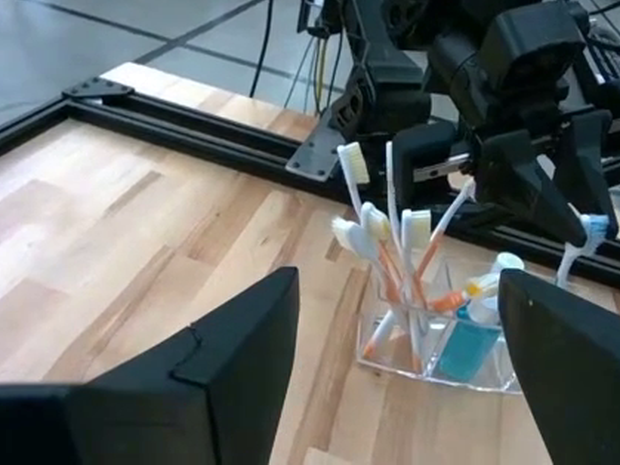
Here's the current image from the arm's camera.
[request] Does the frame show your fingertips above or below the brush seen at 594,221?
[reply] below
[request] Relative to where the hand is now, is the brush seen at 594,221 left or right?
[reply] right
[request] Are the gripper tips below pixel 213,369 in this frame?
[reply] no
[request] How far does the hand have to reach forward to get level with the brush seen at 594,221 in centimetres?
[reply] 16
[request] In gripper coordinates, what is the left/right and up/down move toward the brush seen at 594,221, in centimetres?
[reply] 12 to the right, 5 down
